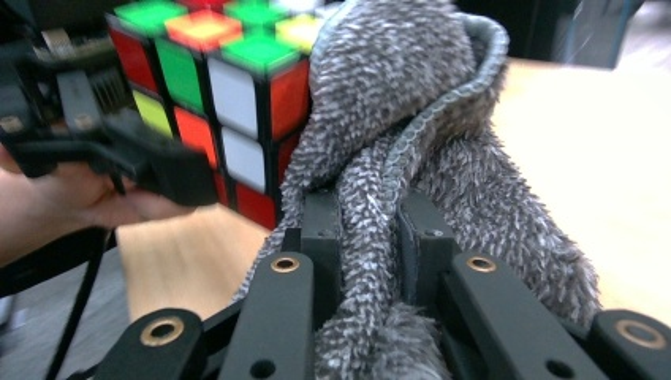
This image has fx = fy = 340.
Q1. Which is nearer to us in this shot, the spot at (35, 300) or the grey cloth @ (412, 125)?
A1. The grey cloth @ (412, 125).

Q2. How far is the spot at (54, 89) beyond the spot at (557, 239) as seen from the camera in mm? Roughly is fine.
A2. 53 millimeters.

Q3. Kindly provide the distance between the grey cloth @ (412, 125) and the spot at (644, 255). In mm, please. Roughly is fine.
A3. 216 millimeters.

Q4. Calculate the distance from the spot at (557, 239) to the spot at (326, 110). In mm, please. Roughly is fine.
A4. 74 millimeters.

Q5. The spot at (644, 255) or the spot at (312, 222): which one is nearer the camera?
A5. The spot at (312, 222).

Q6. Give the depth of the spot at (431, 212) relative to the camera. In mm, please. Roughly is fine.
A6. 85 millimeters.

